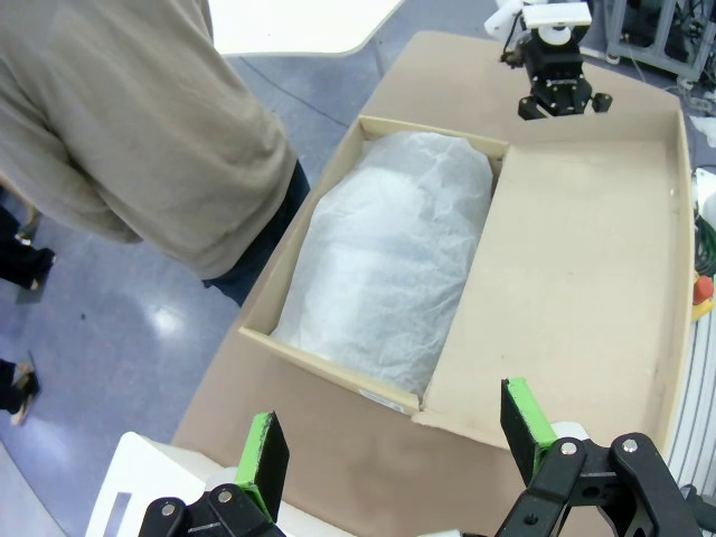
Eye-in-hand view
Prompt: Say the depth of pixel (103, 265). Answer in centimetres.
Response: Approximately 200 centimetres

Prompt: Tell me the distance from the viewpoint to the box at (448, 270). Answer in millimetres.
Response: Approximately 438 millimetres

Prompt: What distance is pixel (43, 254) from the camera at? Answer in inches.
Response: Approximately 82 inches

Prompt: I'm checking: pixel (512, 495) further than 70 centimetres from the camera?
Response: Nope

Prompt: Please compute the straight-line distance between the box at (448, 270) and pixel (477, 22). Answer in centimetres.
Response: Approximately 230 centimetres

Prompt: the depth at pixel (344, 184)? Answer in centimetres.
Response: Approximately 48 centimetres

